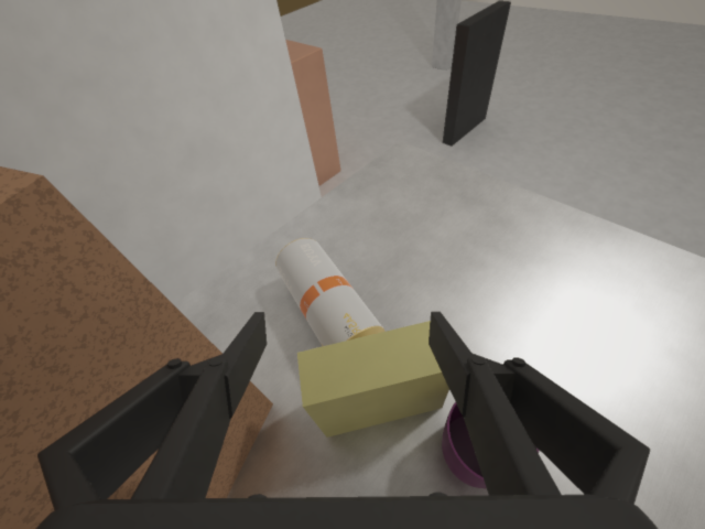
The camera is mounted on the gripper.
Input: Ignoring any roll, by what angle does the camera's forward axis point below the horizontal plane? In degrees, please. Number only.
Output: 51
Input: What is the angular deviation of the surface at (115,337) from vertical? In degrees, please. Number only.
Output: 0
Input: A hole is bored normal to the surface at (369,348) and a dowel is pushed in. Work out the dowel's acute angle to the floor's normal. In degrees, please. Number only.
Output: 0
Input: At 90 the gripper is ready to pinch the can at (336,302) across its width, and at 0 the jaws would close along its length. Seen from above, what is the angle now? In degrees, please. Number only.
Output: 59
